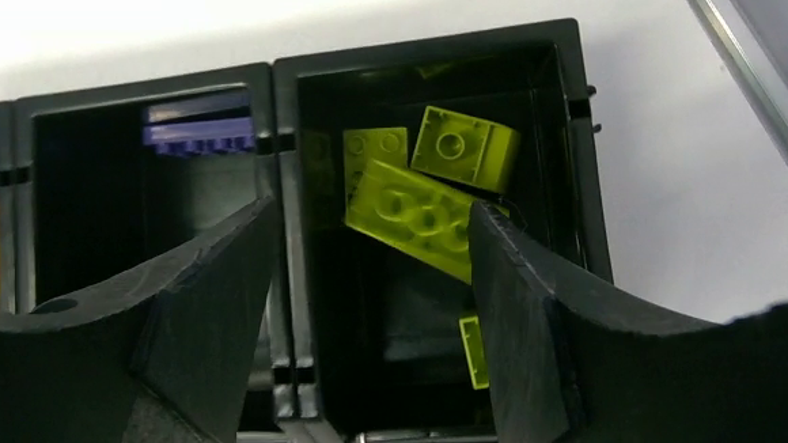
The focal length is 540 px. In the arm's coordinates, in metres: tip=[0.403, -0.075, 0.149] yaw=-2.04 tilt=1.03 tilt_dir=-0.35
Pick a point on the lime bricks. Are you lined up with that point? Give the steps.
Lime bricks: at (413, 215)
Going straight down, the gripper lands at: (415, 215)
Error right in the image ≈ -0.001 m
Error up in the image ≈ 0.000 m
Image right, in the arm's axes = (cos(yaw), sin(yaw)) = (cos(-2.04), sin(-2.04)) = (-0.452, -0.892)
Image up, in the arm's axes = (-sin(yaw), cos(yaw)) = (0.892, -0.452)
Move = error right * image right + error up * image up = -0.001 * (-0.452, -0.892) + 0.000 * (0.892, -0.452) = (0.000, 0.001) m
Goal = tip + move = (0.403, -0.075) + (0.000, 0.001) = (0.403, -0.074) m
Length of the move = sqrt(0.000^2 + 0.001^2) = 0.001 m
Lined up (within 0.02 m)? 0.001 < 0.02, so yes
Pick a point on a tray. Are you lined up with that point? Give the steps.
Tray: at (428, 46)
Going straight down, the gripper lands at: (415, 215)
Error right in the image ≈ 0.010 m
Error up in the image ≈ 0.064 m
Image right, in the arm's axes = (cos(yaw), sin(yaw)) = (cos(-2.04), sin(-2.04)) = (-0.452, -0.892)
Image up, in the arm's axes = (-sin(yaw), cos(yaw)) = (0.892, -0.452)
Move = error right * image right + error up * image up = 0.010 * (-0.452, -0.892) + 0.064 * (0.892, -0.452) = (0.053, -0.038) m
Goal = tip + move = (0.403, -0.075) + (0.053, -0.038) = (0.456, -0.113) m
Length of the move = sqrt(0.053^2 + (-0.038)^2) = 0.065 m
Lined up (within 0.02 m)? 0.065 >= 0.02, so no
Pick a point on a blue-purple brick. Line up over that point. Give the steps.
Blue-purple brick: at (197, 125)
Going straight down, the gripper lands at: (415, 215)
Error right in the image ≈ -0.108 m
Error up in the image ≈ 0.044 m
Image right, in the arm's axes = (cos(yaw), sin(yaw)) = (cos(-2.04), sin(-2.04)) = (-0.452, -0.892)
Image up, in the arm's axes = (-sin(yaw), cos(yaw)) = (0.892, -0.452)
Move = error right * image right + error up * image up = -0.108 * (-0.452, -0.892) + 0.044 * (0.892, -0.452) = (0.088, 0.076) m
Goal = tip + move = (0.403, -0.075) + (0.088, 0.076) = (0.491, 0.001) m
Length of the move = sqrt(0.088^2 + 0.076^2) = 0.116 m
Lined up before moving (within 0.02 m)? 0.116 >= 0.02, so no
